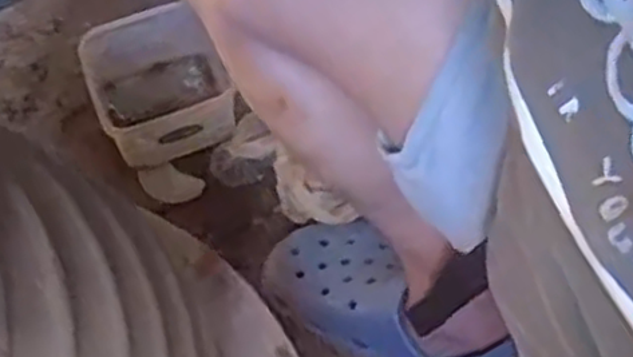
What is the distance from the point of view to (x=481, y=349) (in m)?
0.67

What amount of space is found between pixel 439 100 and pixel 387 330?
0.952ft

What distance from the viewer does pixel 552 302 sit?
37.7 centimetres

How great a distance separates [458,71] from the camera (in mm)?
471

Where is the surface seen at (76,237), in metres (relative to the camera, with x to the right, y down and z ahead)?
(-0.079, 0.019, 0.283)

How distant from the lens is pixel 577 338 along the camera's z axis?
36.4 centimetres

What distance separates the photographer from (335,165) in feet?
1.81

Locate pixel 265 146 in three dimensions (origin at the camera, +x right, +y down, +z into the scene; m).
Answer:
(-0.050, -0.032, 0.849)

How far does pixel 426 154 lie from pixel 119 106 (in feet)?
1.63

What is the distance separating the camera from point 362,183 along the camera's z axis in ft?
1.84

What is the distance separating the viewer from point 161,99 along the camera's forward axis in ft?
3.03

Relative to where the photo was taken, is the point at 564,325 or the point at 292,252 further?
the point at 292,252

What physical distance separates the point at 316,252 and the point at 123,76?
290 mm

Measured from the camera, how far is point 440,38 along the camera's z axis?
0.48 m

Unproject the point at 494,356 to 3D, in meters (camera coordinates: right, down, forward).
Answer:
(0.137, 0.137, 0.666)

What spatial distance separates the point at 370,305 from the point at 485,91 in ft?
0.97

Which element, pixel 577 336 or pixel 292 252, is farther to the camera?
pixel 292 252

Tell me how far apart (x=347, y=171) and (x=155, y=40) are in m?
0.41

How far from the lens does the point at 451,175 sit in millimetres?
505

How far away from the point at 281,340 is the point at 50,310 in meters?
0.28

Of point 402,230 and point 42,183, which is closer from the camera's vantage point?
point 42,183

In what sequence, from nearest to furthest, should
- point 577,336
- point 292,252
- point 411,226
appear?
point 577,336, point 411,226, point 292,252

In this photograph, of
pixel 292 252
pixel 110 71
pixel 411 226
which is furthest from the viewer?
pixel 110 71
